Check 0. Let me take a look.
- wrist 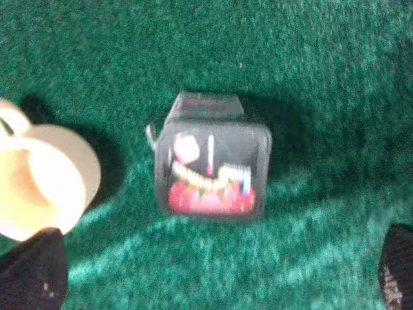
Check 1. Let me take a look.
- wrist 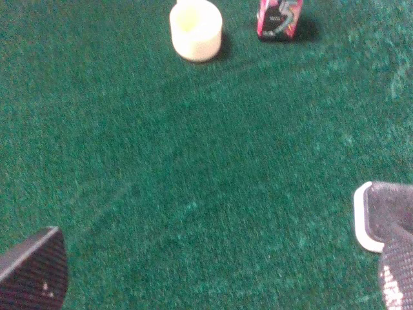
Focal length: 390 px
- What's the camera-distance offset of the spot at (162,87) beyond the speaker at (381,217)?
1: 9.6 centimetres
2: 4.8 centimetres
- 1
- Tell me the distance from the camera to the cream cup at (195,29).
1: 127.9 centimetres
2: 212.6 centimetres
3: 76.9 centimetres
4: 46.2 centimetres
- 4
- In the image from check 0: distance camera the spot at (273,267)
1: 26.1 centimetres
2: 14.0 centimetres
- 1
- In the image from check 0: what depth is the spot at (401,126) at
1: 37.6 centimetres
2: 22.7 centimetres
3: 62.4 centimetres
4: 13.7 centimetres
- 2
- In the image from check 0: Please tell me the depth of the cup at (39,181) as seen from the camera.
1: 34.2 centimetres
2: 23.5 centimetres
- 2
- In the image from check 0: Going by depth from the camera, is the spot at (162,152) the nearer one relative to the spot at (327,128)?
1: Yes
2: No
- 1
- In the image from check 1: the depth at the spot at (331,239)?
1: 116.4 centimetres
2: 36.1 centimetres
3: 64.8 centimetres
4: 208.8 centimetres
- 2
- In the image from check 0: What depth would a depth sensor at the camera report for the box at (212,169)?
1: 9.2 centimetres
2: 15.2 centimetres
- 2
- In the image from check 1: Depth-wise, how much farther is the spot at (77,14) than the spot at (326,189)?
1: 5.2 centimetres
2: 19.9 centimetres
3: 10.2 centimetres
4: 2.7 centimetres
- 3
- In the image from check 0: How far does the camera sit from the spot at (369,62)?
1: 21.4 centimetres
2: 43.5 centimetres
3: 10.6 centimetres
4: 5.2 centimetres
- 1
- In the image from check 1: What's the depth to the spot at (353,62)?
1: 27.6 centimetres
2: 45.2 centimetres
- 2
